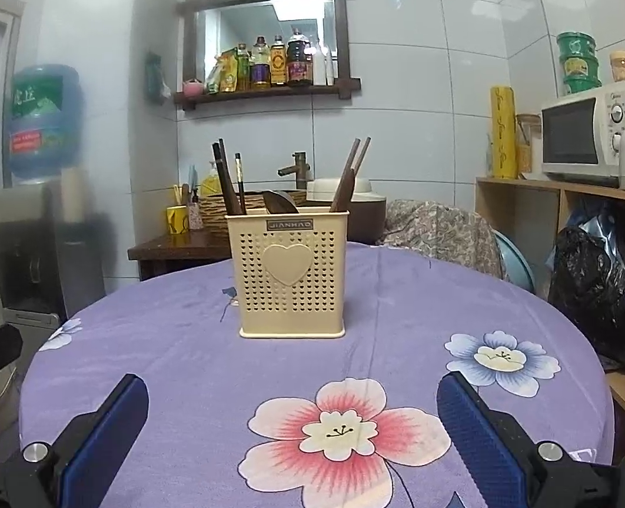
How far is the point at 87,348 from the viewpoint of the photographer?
39.6 centimetres

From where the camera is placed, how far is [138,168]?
115.7 cm

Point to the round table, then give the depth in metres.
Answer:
[515,294], 0.551 metres

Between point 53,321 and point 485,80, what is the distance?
1904 millimetres

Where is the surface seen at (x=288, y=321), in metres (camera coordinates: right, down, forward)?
(-0.030, 0.084, 0.444)

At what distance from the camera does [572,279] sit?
675 millimetres

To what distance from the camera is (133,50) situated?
103.4cm

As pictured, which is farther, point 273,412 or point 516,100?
point 516,100

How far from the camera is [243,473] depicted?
22.3cm

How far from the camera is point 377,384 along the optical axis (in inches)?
13.35

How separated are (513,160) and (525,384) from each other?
1148 mm

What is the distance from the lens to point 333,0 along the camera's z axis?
50.55 inches

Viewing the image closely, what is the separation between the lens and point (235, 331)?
46.7cm

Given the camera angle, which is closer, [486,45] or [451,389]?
[451,389]

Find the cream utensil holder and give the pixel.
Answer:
(292, 279)

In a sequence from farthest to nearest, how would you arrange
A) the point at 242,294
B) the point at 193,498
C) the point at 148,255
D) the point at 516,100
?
1. the point at 516,100
2. the point at 148,255
3. the point at 242,294
4. the point at 193,498

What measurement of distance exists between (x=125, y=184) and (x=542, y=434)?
4.174 feet

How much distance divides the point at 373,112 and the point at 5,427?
188.9 cm

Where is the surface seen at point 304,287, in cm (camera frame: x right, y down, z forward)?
(-0.9, 4.0, 43.1)
